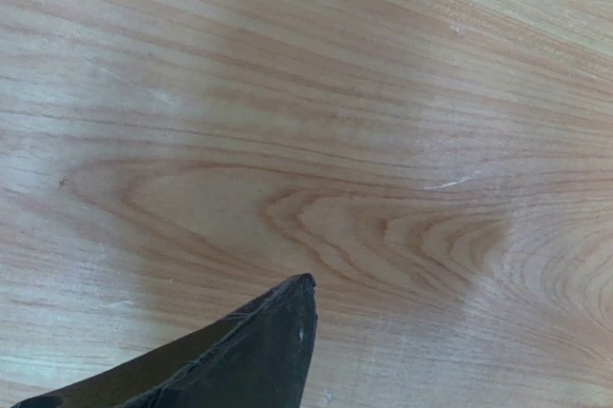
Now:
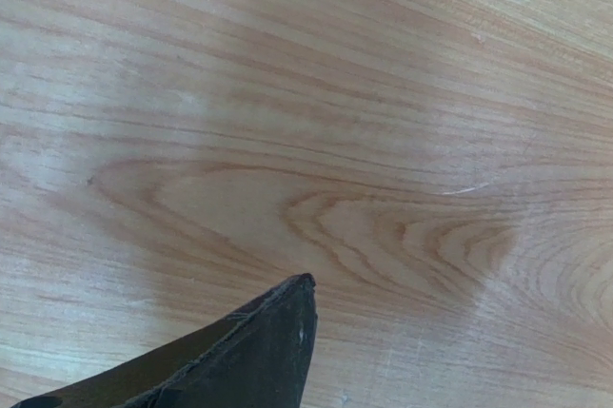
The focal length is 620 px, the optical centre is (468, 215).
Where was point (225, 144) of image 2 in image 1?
[200, 142]
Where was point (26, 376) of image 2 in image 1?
[1, 382]
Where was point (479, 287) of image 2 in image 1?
[463, 282]
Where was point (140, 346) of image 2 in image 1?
[119, 349]
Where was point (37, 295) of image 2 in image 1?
[11, 299]
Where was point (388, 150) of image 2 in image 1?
[368, 146]
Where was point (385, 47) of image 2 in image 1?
[362, 41]
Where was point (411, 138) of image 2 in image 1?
[391, 133]
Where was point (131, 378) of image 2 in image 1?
on the gripper
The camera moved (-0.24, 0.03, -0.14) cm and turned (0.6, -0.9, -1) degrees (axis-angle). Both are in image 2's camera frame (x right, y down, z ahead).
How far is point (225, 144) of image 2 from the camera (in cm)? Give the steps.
Same point in image 1: (200, 142)
Lens distortion: small
With the camera's turn undone = (200, 142) rotated by (-0.6, 0.9, 1) degrees = (213, 144)
Disparity in x = 213 - 225 = -12 px
Pixels from centre = 213 - 468 = -255 px
Depth = (focal length * move right - pixels from centre * move ahead) / disparity = (620 * (-0.24) - (-255) * (-0.14)) / (-12) = (-148.8 - 35.7) / (-12) = -184.5 / (-12) = 15.4 cm
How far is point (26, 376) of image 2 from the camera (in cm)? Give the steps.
Same point in image 1: (1, 382)
Lens distortion: too large to triangulate
Depth ~ 14.3 cm
